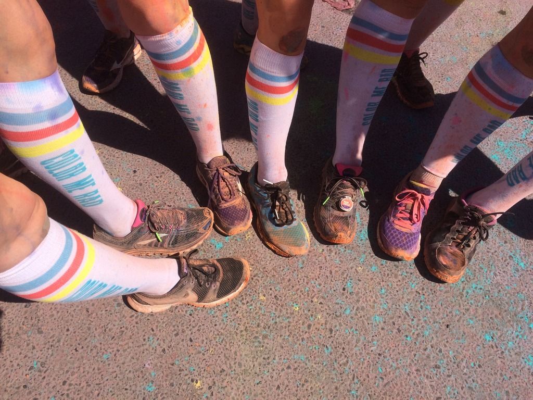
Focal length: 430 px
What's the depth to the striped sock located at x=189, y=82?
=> About 88.7cm
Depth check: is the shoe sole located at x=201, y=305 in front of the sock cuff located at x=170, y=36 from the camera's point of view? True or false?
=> False
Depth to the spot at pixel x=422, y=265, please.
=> About 108.1cm
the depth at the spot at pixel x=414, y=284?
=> About 105.4cm
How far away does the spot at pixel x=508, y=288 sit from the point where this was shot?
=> About 105.9cm
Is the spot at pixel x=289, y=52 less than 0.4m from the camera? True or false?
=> False
